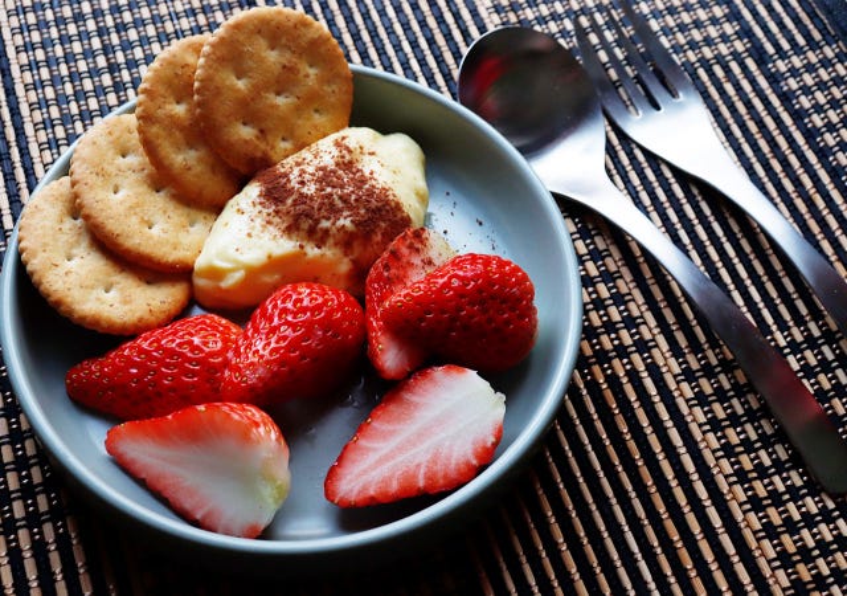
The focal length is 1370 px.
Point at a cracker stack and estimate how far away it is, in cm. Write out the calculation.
Location: (178, 166)
Endpoints: (48, 301), (318, 23)
Apparent size = sqrt((318 - 48)**2 + (301 - 23)**2) = 388 px
Actual size ~ 10.8 cm
Distance from the camera = focal length * actual size / apparent size = 1370 * 10.8 / 388 = 38.1 cm
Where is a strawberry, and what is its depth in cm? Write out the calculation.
Location: (209, 464)
Endpoints: (106, 433), (289, 488)
Apparent size = sqrt((289 - 106)**2 + (488 - 433)**2) = 191 px
Actual size ~ 4.7 cm
Distance from the camera = focal length * actual size / apparent size = 1370 * 4.7 / 191 = 33.7 cm
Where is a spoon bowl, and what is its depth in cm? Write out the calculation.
Location: (537, 105)
Endpoints: (483, 36), (600, 182)
Apparent size = sqrt((600 - 483)**2 + (182 - 36)**2) = 187 px
Actual size ~ 6.0 cm
Distance from the camera = focal length * actual size / apparent size = 1370 * 6.0 / 187 = 44.0 cm
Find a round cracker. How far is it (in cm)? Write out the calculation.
Location: (180, 129)
Endpoints: (160, 53), (204, 207)
Apparent size = sqrt((204 - 160)**2 + (207 - 53)**2) = 160 px
Actual size ~ 4.5 cm
Distance from the camera = focal length * actual size / apparent size = 1370 * 4.5 / 160 = 38.5 cm
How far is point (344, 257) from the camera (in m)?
0.379
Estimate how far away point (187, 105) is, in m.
0.387
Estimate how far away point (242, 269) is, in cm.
37.2
